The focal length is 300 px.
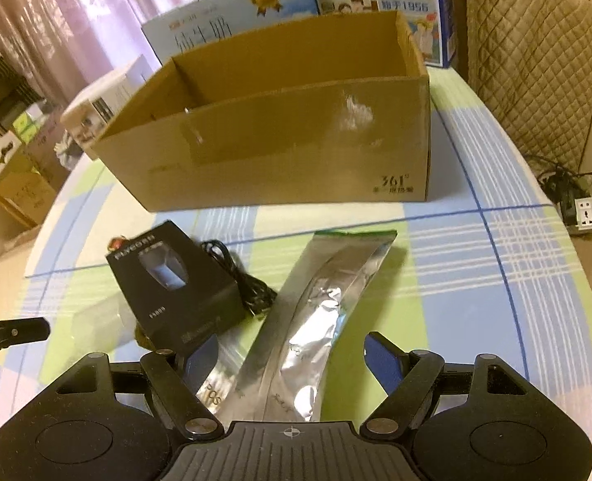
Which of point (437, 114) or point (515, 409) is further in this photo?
point (437, 114)

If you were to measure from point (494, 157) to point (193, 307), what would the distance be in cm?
32.9

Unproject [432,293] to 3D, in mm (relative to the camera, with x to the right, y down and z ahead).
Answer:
(105, 39, 219)

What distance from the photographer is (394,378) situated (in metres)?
0.091

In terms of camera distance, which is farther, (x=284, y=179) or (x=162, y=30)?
(x=162, y=30)

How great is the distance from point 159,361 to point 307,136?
0.642 feet

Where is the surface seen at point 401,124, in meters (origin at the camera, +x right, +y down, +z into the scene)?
(0.076, -0.085, 0.205)

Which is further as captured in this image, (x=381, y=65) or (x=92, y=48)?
(x=92, y=48)

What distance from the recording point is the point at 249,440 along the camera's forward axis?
50mm

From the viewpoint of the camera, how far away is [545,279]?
0.193m

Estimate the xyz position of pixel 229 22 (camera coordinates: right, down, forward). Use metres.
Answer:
(-0.102, -0.344, 0.387)

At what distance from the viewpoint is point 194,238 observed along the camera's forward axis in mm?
321

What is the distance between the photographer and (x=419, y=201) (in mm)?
270

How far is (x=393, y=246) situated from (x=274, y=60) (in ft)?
0.988

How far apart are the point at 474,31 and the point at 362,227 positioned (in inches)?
18.89

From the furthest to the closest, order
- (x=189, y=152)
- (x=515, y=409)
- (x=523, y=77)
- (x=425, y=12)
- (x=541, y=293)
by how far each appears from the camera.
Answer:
(x=523, y=77) > (x=425, y=12) > (x=189, y=152) > (x=541, y=293) > (x=515, y=409)

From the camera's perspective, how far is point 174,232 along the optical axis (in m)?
0.276

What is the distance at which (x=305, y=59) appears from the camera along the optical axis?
366 millimetres

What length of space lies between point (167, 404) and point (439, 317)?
201mm

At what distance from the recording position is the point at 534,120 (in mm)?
513

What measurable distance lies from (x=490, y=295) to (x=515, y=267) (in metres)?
0.038

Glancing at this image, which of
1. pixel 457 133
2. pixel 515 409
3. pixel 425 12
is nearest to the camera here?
pixel 515 409

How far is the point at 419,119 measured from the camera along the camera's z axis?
197 millimetres
